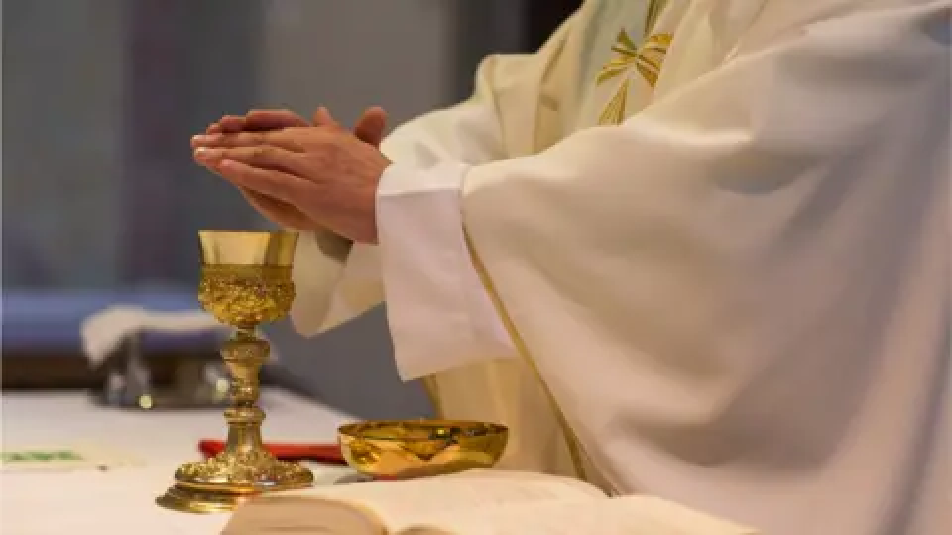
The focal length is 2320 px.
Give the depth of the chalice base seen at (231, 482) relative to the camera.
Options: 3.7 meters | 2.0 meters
2.0 meters
